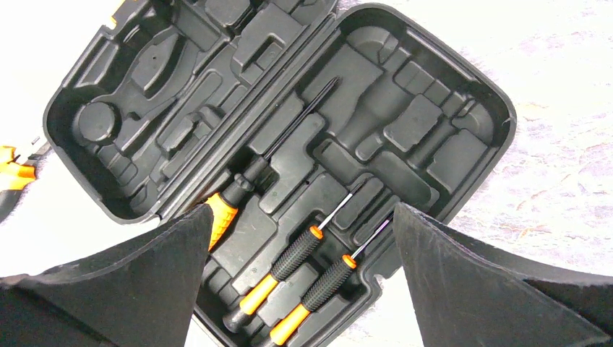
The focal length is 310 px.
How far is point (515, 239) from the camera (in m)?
0.214
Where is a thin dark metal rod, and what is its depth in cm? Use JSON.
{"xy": [322, 94], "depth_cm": 22.8}
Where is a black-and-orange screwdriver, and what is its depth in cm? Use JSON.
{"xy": [296, 252], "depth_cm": 21.5}
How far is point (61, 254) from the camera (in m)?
0.284
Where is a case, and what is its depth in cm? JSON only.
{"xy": [190, 82], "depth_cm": 26.4}
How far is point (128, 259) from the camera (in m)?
0.082
